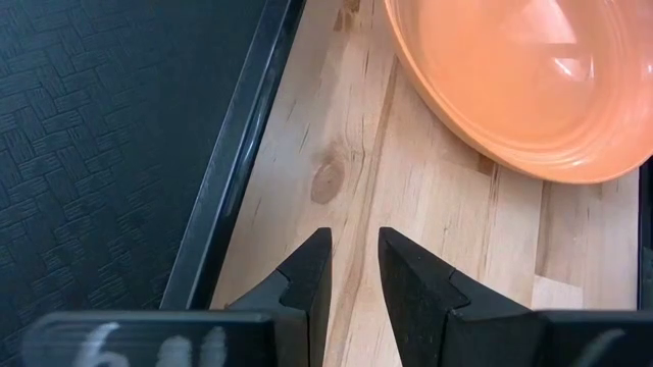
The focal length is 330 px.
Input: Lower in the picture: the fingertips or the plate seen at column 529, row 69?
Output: the fingertips
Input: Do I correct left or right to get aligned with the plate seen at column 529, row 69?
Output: right
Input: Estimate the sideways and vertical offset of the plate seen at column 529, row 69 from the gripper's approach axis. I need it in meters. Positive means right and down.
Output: (0.145, -0.054)
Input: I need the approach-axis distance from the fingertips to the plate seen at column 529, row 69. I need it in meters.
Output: 0.175
